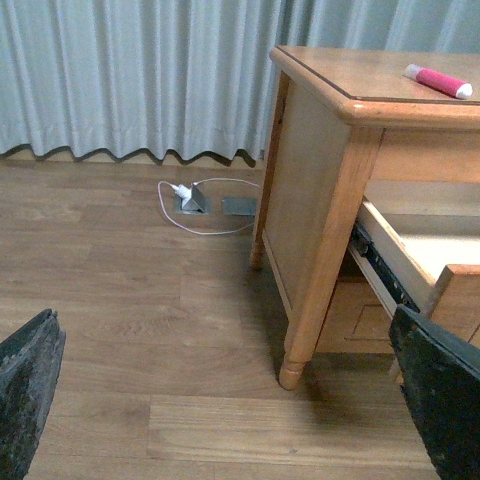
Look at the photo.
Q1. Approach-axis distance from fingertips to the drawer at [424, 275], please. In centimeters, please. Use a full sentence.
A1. In the gripper's forward direction, the gap from the tips to the drawer at [424, 275] measures 22.9 cm.

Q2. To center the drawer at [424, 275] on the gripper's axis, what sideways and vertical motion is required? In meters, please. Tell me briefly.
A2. Go 0.218 m to the right and 0.140 m down.

